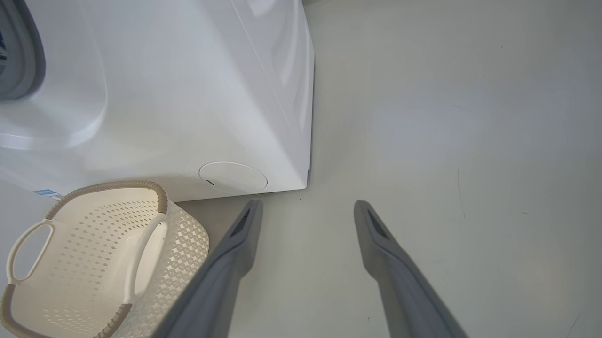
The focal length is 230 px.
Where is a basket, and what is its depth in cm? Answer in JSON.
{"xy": [113, 185], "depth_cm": 37.7}
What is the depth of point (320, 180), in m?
0.414
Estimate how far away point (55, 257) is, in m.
0.383
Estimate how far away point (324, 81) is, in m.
0.562
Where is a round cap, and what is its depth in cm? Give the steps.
Location: (233, 177)
Edges: (199, 171), (266, 183)
Size in the image = sqrt((266 - 199)**2 + (183 - 171)**2) = 68 px
True size ~ 10.5 cm
Distance = focal length * true size / size in the image = 230 * 10.5 / 68 = 35.5 cm
